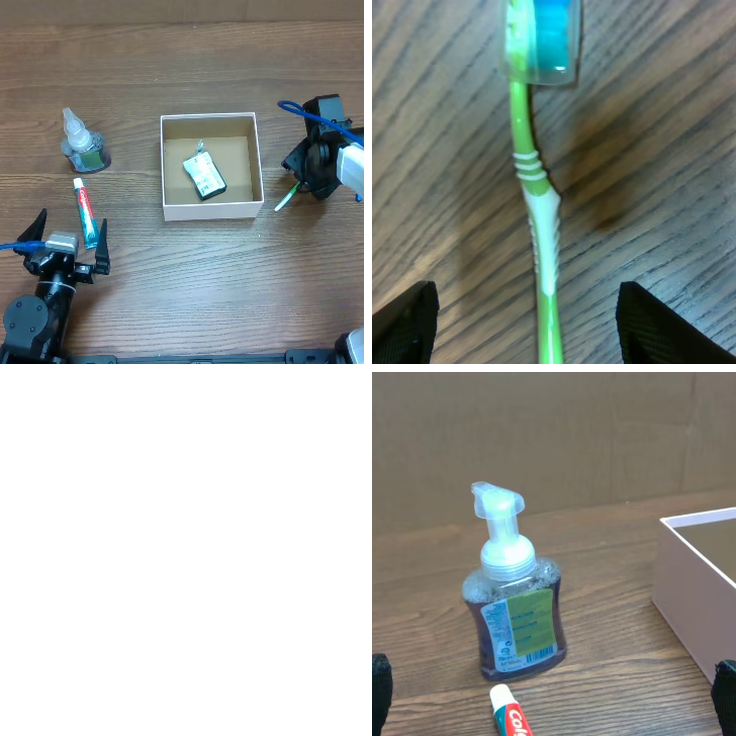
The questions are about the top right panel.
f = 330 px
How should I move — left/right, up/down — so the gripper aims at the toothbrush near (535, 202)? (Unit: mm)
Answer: 5 mm to the right / 15 mm up.
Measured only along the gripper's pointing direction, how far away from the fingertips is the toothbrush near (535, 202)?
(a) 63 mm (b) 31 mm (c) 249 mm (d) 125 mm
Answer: b
